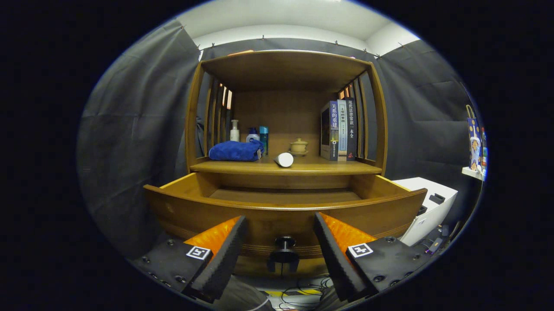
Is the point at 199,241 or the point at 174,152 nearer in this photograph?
the point at 199,241

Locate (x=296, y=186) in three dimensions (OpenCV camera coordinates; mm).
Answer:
(55, 105, 495)

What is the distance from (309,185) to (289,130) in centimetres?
29.0

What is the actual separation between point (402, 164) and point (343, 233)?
3.995ft

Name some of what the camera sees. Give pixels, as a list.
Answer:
- white cylinder [285, 159]
- wooden countertop [329, 167]
- folded blue towel [236, 151]

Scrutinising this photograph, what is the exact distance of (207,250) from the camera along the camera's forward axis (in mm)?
65

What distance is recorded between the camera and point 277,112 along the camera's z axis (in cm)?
60.2

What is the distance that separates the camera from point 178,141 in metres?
0.824

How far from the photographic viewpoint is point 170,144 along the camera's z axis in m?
0.741

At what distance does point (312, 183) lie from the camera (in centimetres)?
49.1

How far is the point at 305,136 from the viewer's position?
2.014 ft

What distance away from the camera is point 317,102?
57.8cm

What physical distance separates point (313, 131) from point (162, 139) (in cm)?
90.7

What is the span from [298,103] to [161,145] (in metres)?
0.861

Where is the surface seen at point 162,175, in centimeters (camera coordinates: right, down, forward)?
(-75.0, 10.5, 65.7)

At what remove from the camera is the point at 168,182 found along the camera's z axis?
2.332ft
